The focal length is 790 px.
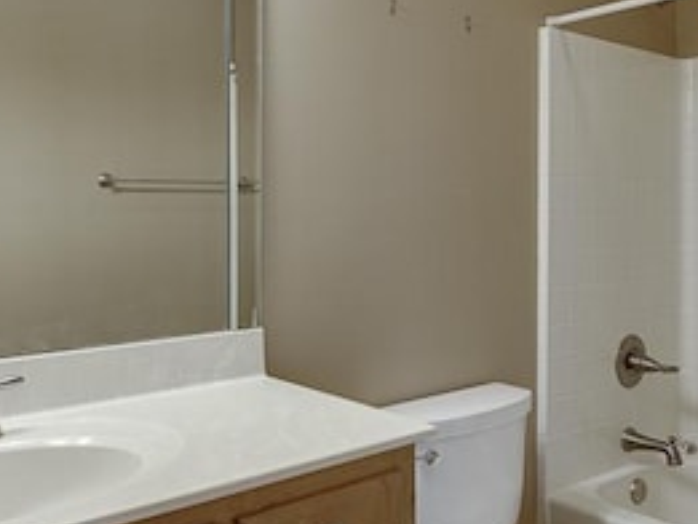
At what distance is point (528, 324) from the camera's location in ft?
7.64

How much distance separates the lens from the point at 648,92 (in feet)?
8.71

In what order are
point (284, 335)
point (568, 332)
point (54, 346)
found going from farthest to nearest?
point (568, 332)
point (284, 335)
point (54, 346)

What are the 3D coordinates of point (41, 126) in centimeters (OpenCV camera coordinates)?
(-57, -26, 148)

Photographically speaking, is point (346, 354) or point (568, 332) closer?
point (346, 354)

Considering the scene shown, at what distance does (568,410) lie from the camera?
2.40 metres

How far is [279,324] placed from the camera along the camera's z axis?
70.5 inches

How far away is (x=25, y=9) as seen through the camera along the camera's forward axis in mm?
1462

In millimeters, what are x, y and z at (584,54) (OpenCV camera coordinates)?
(731, -646, 2409)

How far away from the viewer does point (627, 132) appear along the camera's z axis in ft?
8.46

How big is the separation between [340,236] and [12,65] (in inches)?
31.5

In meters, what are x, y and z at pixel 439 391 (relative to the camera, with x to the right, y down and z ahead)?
(0.24, 0.33, 2.10)

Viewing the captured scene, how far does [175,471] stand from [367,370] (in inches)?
34.3

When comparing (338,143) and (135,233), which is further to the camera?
(338,143)

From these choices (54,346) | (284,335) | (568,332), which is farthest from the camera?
(568,332)

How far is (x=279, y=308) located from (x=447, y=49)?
840 millimetres

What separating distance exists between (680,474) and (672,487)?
2.1 inches

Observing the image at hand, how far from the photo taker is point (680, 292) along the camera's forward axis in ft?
9.15

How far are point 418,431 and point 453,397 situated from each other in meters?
0.74

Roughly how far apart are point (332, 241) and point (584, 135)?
1.01 metres

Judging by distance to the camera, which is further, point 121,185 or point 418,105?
point 418,105

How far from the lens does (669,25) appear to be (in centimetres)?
279

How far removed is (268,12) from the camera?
1729 mm
